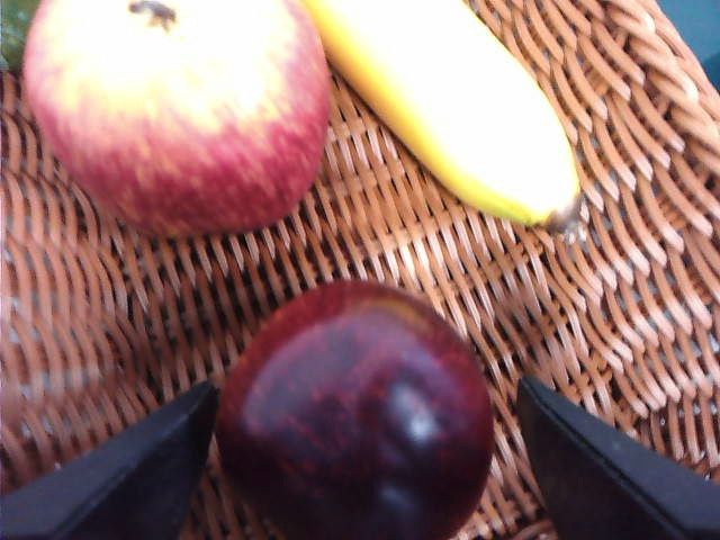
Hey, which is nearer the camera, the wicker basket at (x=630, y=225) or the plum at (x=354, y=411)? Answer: plum
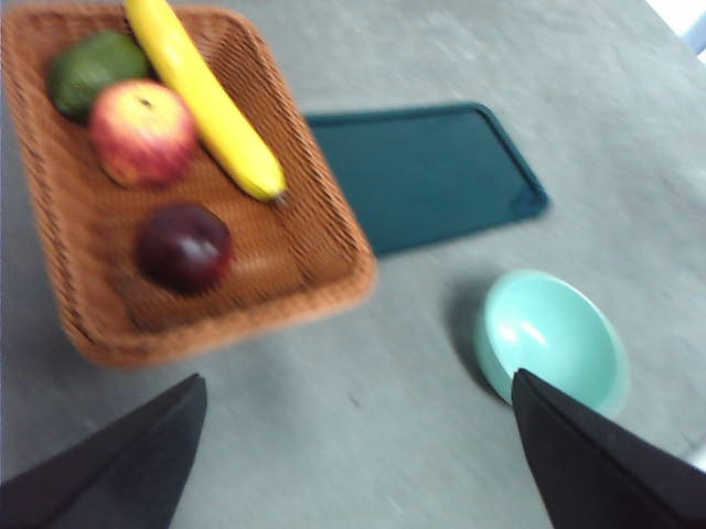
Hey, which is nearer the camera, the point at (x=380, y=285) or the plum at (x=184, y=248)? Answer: plum at (x=184, y=248)
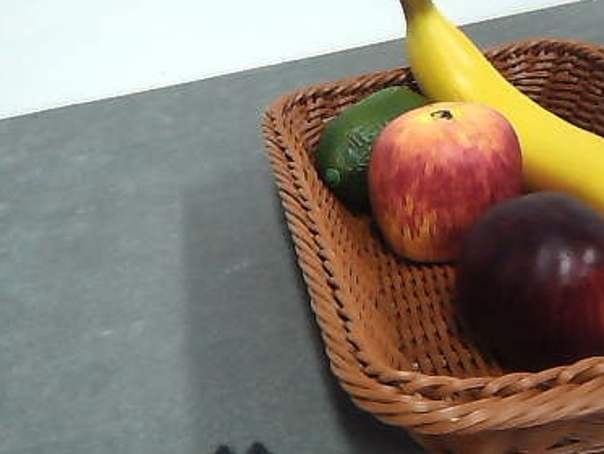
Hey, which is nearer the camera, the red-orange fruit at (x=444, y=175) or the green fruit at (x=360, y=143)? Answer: red-orange fruit
